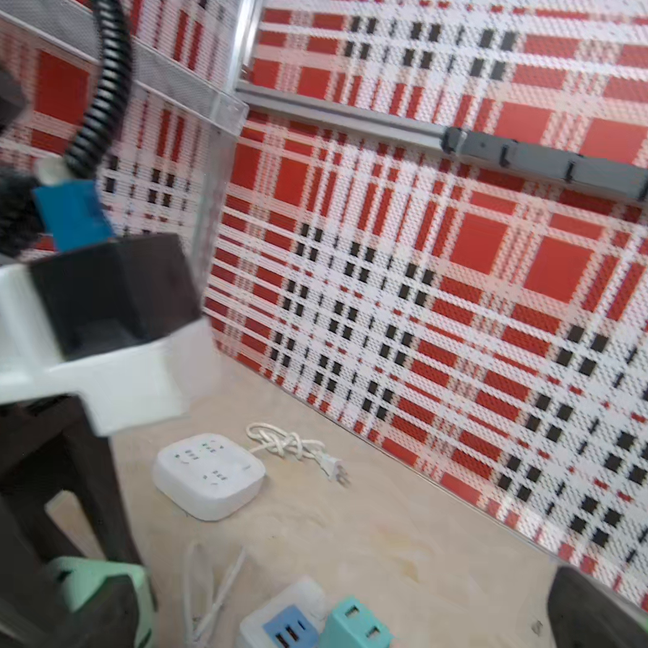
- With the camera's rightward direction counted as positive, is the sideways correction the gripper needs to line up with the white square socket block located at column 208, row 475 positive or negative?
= negative
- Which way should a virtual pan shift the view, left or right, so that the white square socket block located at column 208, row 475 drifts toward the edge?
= right
